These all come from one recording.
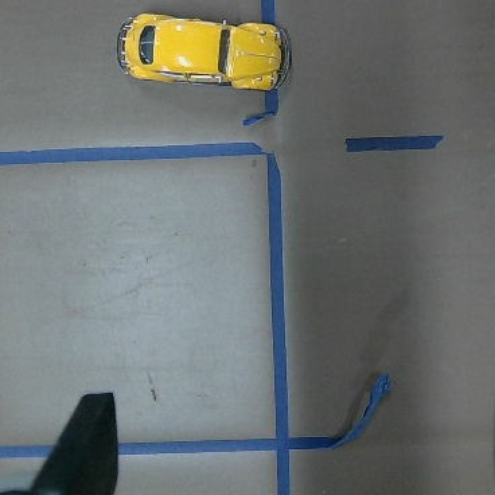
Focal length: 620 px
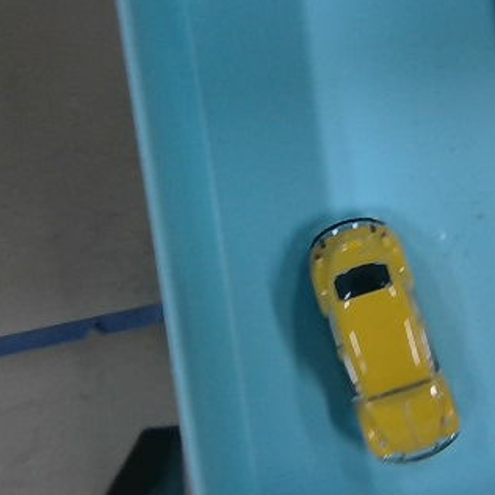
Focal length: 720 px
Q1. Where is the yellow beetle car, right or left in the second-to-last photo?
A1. left

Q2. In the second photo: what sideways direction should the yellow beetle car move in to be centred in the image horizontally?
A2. left

